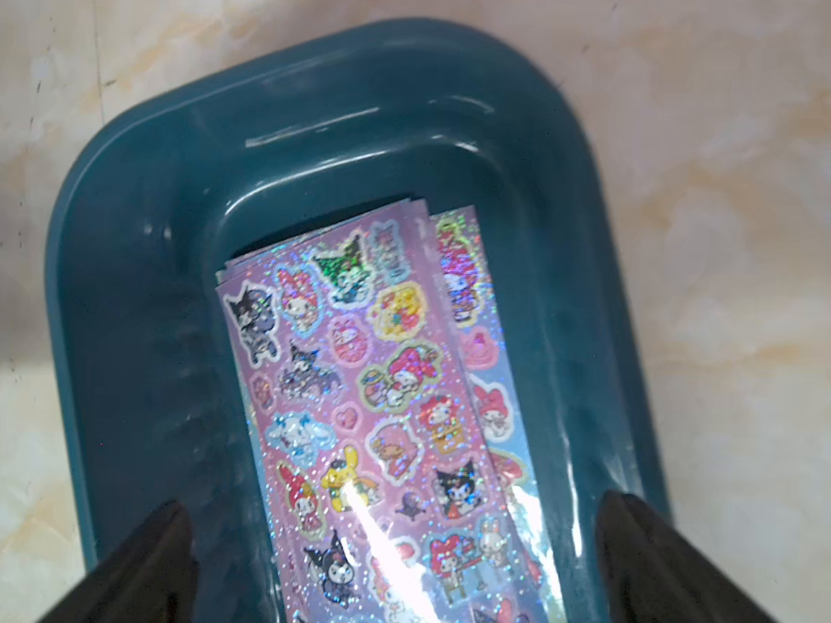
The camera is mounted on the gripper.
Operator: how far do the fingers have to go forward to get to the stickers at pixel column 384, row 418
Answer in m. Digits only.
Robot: 0.069
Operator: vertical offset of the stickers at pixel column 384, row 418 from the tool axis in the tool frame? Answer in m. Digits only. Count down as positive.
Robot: 0.042
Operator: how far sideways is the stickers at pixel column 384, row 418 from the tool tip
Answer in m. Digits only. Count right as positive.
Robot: -0.006
